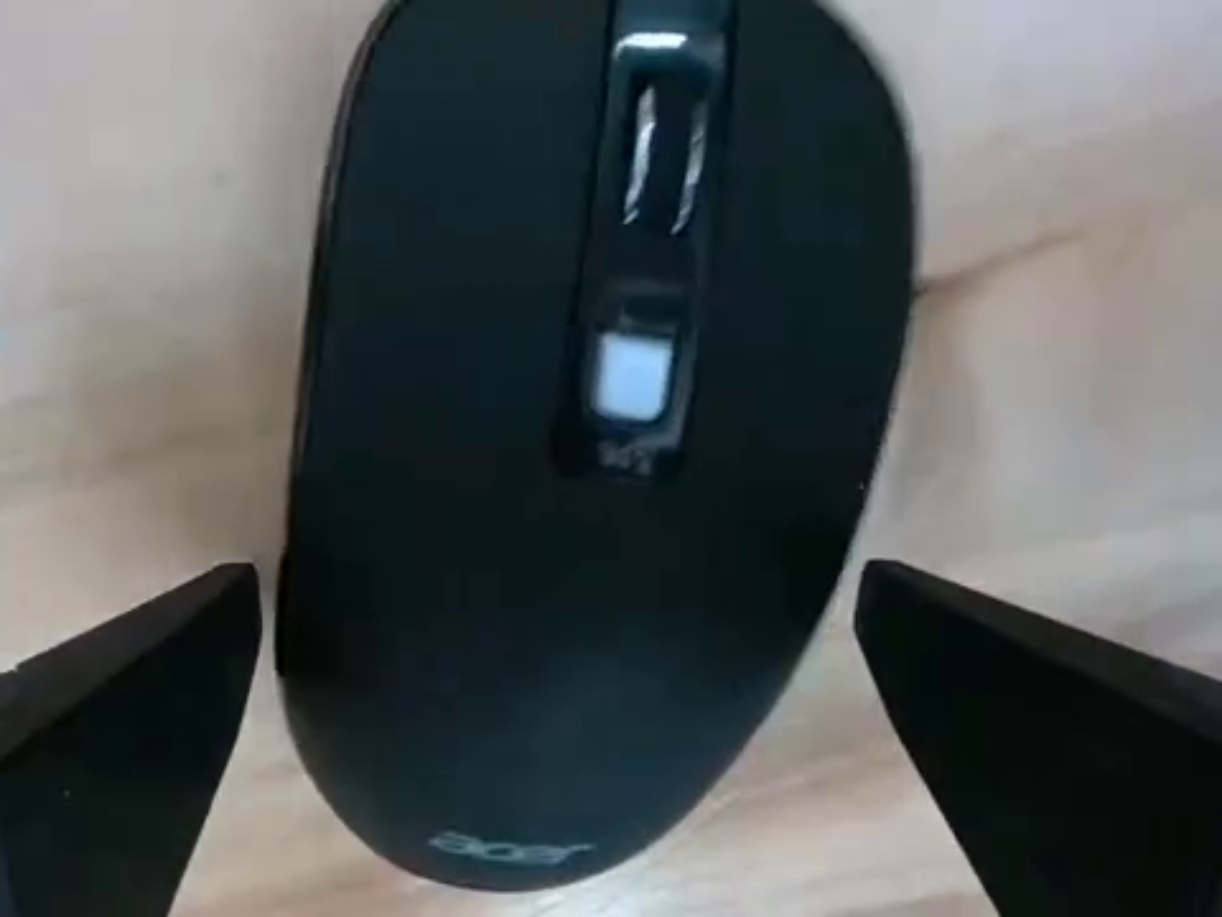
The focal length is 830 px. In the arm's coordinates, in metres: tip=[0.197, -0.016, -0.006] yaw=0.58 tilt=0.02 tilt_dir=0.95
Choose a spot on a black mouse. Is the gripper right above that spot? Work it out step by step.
Black mouse: at (604, 411)
Going straight down, the gripper lands at: (569, 601)
Error right in the picture ≈ 0.001 m
Error up in the picture ≈ 0.029 m
Picture right, in the arm's axes = (cos(yaw), sin(yaw)) = (cos(0.58), sin(0.58)) = (0.836, 0.548)
Picture up, in the arm's axes = (-sin(yaw), cos(yaw)) = (-0.548, 0.836)
Move = error right · picture right + error up · picture up = 0.001 · (0.836, 0.548) + 0.029 · (-0.548, 0.836) = (-0.015, 0.025) m
Goal = tip + move = (0.197, -0.016) + (-0.015, 0.025) = (0.182, 0.009) m
Distance to move = √((-0.015)² + 0.025²) = 0.029 m
Lined up (within 0.02 m)? 0.029 ≥ 0.02, so no
